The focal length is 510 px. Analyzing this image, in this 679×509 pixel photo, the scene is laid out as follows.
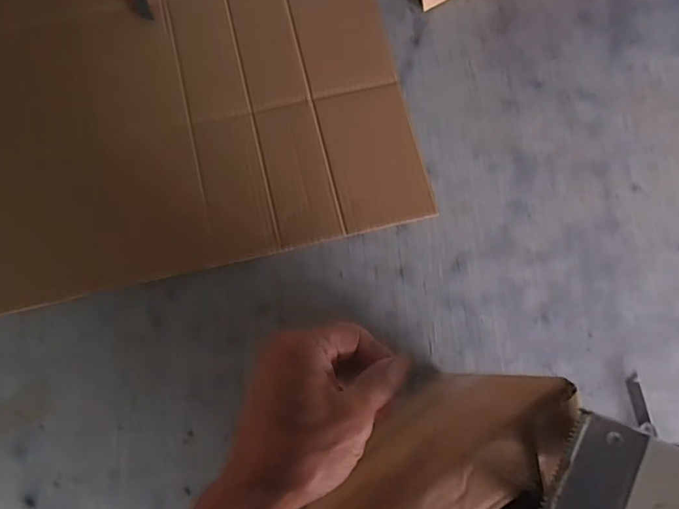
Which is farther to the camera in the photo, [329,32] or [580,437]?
[329,32]

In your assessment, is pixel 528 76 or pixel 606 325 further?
pixel 528 76

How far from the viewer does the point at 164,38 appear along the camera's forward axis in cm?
69.4

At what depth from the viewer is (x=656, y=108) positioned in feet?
2.356

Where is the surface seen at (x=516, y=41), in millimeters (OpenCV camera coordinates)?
(243, -294, 732)

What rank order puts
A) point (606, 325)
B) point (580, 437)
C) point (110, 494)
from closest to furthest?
point (580, 437), point (110, 494), point (606, 325)

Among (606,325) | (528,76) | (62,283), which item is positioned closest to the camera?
(606,325)

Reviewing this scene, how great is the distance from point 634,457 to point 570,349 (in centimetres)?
41.4

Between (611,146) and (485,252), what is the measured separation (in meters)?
0.223

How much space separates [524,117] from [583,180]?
0.370ft

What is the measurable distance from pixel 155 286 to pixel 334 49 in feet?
1.306

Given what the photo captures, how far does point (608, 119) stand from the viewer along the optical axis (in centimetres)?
71.0

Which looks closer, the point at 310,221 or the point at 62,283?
the point at 310,221

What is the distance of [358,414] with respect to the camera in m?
0.280

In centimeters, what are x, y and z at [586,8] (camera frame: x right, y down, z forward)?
(34.4, -34.4, 75.0)

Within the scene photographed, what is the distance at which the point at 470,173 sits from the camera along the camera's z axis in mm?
688

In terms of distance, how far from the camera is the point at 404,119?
27.33 inches

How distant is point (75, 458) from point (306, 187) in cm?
43.2

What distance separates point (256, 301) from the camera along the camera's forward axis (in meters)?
0.640

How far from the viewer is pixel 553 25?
0.741 metres

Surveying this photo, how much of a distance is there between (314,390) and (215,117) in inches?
19.52

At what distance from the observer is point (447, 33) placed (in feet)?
2.387

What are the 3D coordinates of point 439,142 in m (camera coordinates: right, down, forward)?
(0.130, -0.148, 0.691)
